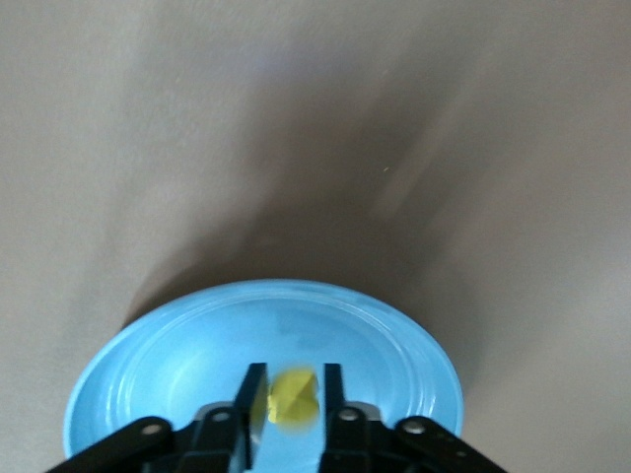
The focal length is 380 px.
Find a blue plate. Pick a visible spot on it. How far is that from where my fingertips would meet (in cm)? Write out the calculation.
Where the fingertips would meet: at (294, 385), depth ≈ 16.4 cm
Blue plate: at (180, 360), depth ≈ 18.6 cm
Forward = object depth − fingertip depth = 18.6 − 16.4 = 2.2 cm
Right of the fingertips ≈ -5.7 cm
Down from the fingertips ≈ -0.4 cm
Straight-line distance = √(forward² + right² + down²) = √(2.2² + (-5.7)² + (-0.4)²) = 6.1 cm
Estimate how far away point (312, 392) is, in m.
0.20
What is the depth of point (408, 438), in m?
0.10
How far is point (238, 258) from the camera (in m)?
0.17
